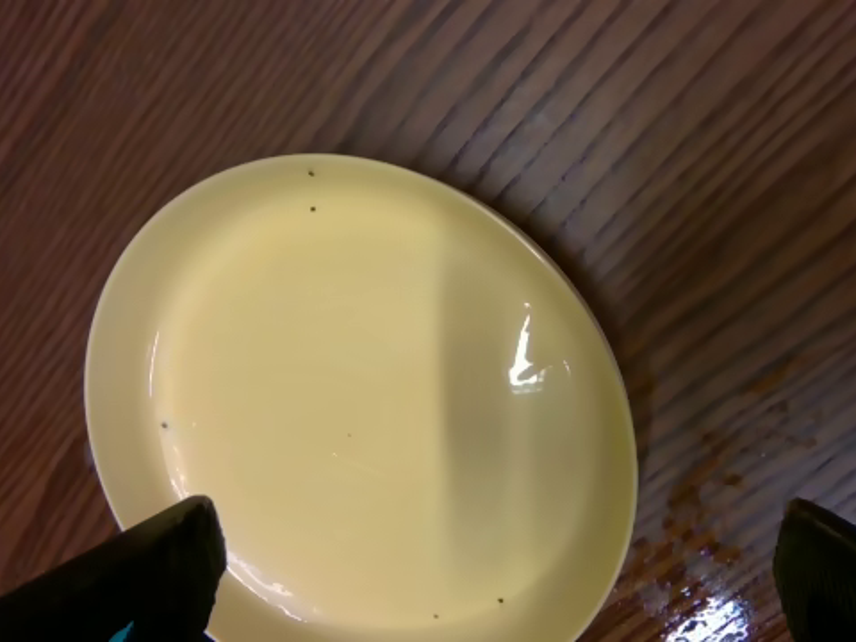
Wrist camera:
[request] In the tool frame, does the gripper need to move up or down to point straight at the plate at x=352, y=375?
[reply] Down.
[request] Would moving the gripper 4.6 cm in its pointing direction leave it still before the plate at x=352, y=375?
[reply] Yes.
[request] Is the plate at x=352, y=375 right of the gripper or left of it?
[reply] left
